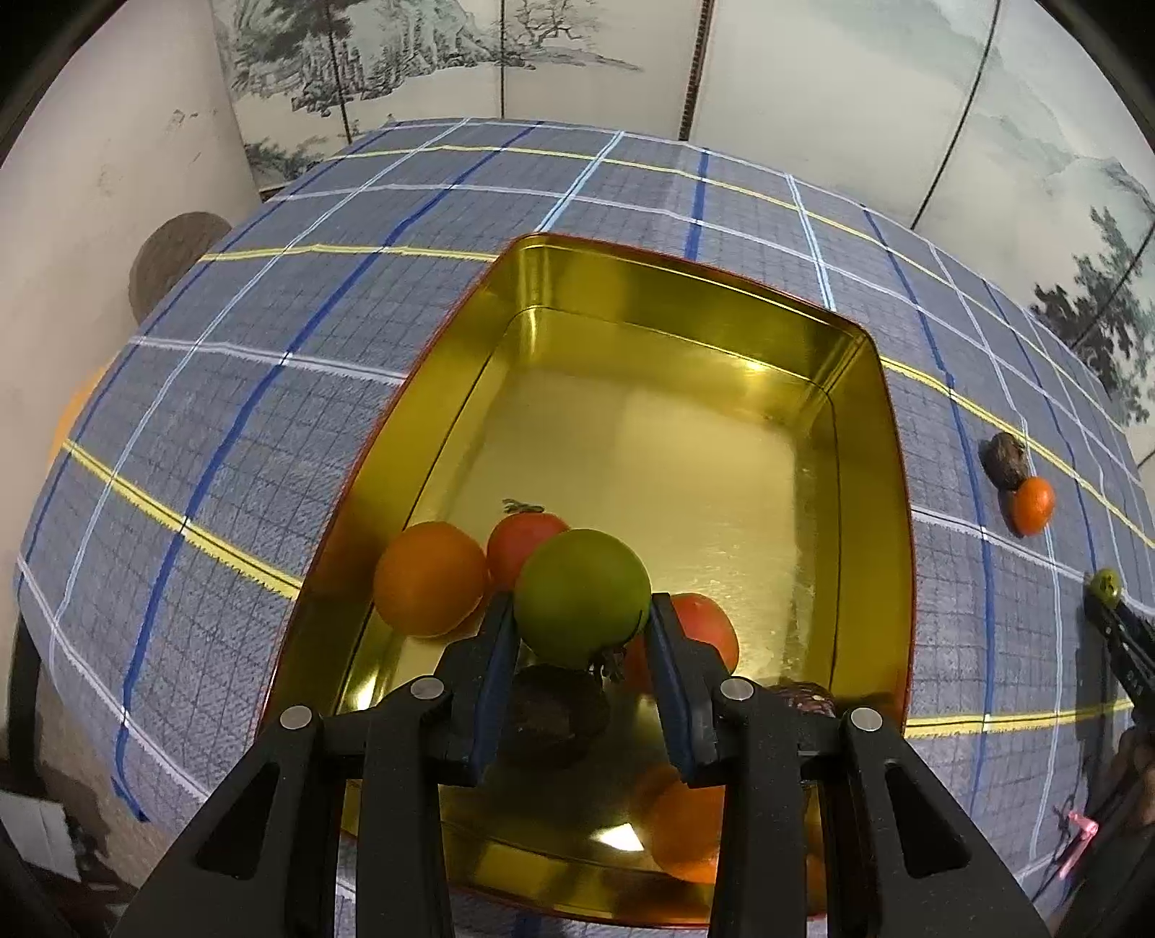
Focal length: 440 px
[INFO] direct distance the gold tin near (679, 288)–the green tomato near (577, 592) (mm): 153
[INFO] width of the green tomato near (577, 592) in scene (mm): 36
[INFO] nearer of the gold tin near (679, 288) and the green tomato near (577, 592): green tomato
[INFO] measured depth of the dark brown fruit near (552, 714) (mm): 114
